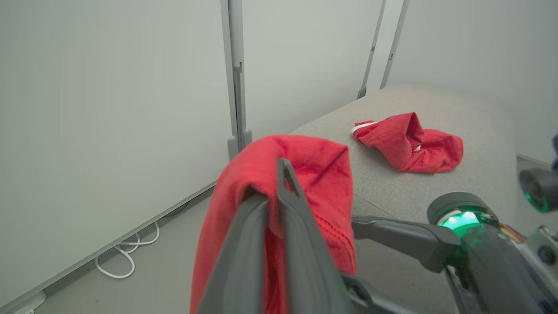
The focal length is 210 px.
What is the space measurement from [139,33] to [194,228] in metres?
0.616

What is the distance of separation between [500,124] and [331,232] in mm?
962

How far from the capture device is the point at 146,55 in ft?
1.658

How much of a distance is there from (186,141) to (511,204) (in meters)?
0.827

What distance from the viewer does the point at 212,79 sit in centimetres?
66.7

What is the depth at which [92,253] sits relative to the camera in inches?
22.71

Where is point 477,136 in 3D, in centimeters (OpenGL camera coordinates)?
(57.7, 4.1, -59.9)

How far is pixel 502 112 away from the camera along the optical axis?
819 millimetres

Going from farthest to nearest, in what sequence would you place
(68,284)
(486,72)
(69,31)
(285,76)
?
(486,72), (285,76), (68,284), (69,31)

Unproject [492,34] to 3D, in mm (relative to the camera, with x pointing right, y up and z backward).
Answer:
(1021, 559, -956)

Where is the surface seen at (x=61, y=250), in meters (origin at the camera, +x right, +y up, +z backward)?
(-0.560, -0.256, -0.512)

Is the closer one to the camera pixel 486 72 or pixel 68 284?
pixel 68 284

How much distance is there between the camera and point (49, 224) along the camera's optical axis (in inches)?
18.67

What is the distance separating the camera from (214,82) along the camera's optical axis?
0.677 meters

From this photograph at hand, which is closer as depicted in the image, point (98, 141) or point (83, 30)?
point (83, 30)

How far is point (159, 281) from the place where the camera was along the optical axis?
23.60 inches

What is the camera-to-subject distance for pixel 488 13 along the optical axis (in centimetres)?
93.6

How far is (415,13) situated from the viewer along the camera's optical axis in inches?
45.38

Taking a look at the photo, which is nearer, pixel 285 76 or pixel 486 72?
pixel 285 76

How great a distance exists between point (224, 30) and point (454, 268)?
72.5 centimetres

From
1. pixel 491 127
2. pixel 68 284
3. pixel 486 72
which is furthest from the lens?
pixel 486 72

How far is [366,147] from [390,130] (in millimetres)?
99

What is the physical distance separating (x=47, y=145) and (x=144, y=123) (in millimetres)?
200
